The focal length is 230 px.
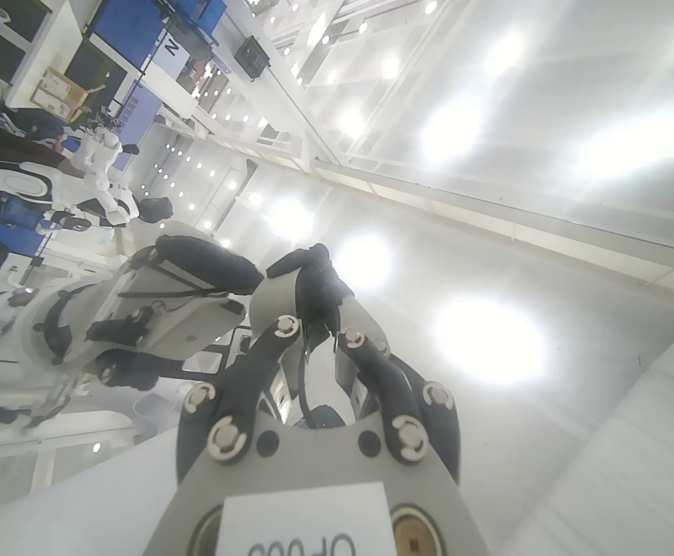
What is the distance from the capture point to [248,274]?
0.169m

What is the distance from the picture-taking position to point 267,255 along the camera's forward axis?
475.5 centimetres
